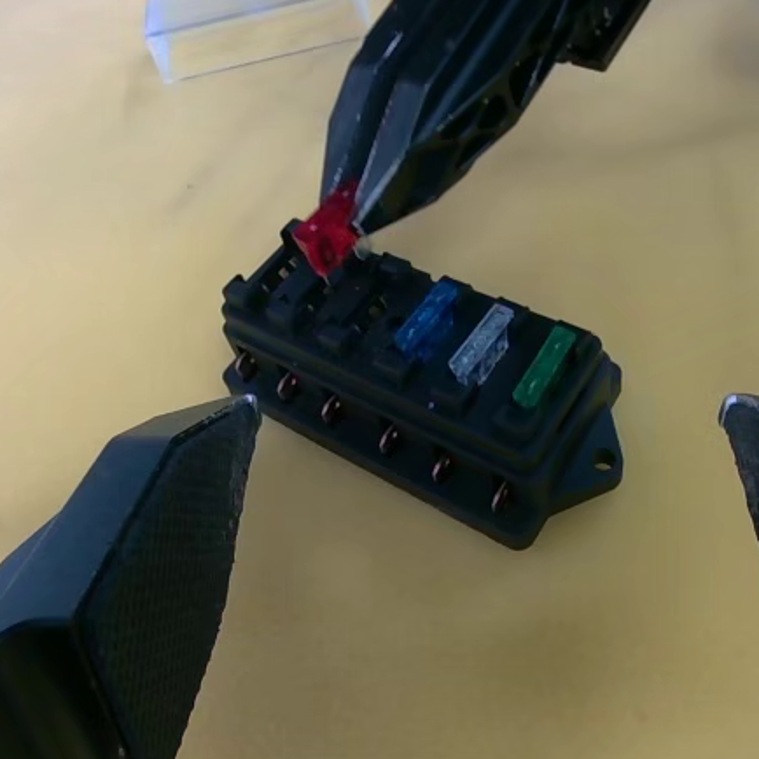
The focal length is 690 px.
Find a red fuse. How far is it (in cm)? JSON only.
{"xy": [327, 236], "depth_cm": 14.9}
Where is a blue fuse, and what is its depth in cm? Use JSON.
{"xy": [429, 317], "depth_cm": 14.6}
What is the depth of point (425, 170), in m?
0.144
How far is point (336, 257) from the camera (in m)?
0.153
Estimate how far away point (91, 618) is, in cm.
5.8
